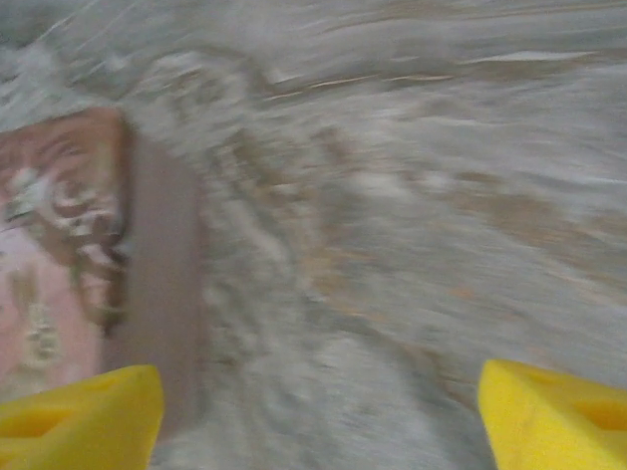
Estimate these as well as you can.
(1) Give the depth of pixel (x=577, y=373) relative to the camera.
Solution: I'd say 0.184 m.
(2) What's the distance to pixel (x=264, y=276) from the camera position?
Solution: 0.245 m from the camera.
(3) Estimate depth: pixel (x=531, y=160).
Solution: Close to 0.214 m.
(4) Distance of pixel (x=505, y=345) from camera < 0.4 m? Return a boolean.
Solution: true
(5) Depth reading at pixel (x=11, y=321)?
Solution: The camera is 0.185 m from pixel (x=11, y=321).
